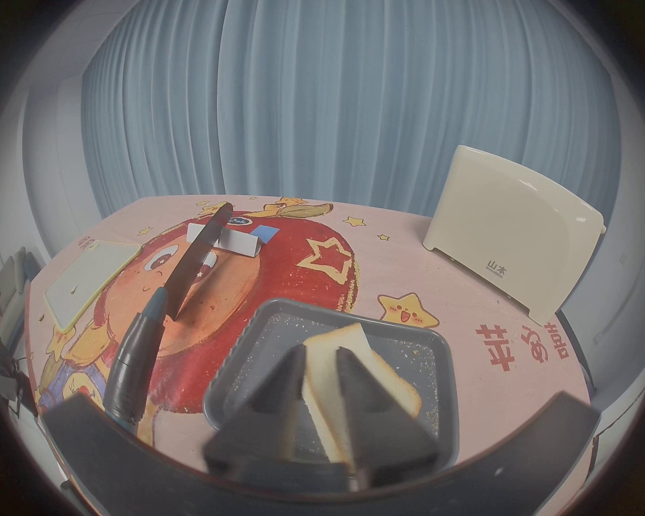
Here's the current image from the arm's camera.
Out of the spot at x=253, y=259 and the spot at x=198, y=242, the one further from the camera is the spot at x=253, y=259.
Out of the spot at x=427, y=199 and the dark grey tray @ x=268, y=350, the one further from the camera is the spot at x=427, y=199.
Seen from the camera, the spot at x=266, y=159 lies at a depth of eight hundred twenty-five millimetres.
From the viewpoint of this photo, the spot at x=353, y=226 is two hundred ninety-four millimetres away.
In this image, the depth of the spot at x=299, y=264 is roughly two hundred six millimetres.
